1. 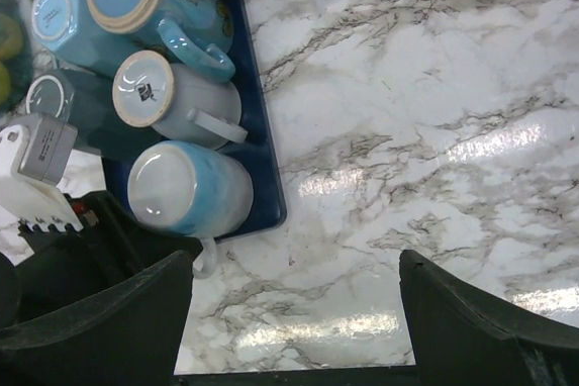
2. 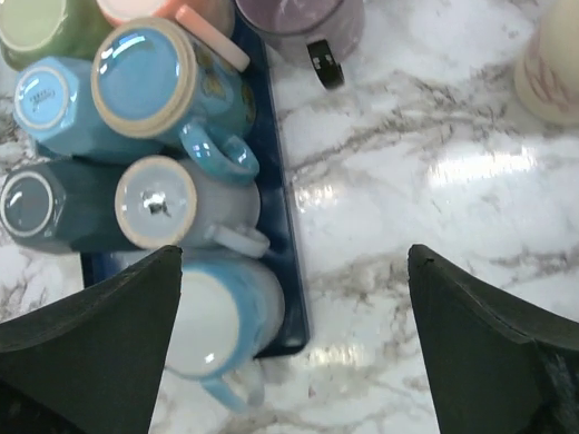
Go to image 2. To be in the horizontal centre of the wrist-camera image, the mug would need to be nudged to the right.
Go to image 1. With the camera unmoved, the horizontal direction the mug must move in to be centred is right.
